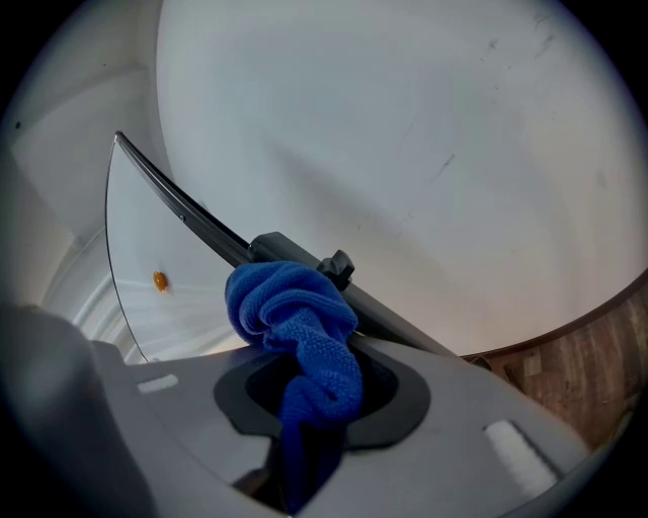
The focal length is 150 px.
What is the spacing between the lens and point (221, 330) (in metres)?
2.123

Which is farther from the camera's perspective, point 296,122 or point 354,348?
point 296,122

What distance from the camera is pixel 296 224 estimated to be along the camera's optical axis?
22.20 inches

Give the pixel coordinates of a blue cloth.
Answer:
(293, 310)

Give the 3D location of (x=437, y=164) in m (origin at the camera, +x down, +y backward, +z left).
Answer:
(-0.199, -0.250, -0.240)

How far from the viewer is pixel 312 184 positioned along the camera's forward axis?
0.431 meters

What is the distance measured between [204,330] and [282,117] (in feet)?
8.372

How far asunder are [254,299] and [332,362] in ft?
0.178

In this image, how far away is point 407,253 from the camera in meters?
0.421

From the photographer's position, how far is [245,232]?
0.767 metres

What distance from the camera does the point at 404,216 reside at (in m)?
0.361

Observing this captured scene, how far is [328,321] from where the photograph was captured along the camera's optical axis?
0.087 m

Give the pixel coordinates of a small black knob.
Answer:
(340, 268)

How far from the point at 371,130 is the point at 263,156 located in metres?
0.348

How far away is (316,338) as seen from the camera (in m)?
0.075

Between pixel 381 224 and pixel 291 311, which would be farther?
pixel 381 224

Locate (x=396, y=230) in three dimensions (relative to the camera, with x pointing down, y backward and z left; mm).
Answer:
(-78, -396, -199)

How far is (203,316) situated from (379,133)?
246.0 centimetres

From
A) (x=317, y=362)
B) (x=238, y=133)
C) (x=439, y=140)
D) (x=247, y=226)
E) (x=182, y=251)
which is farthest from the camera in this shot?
(x=182, y=251)
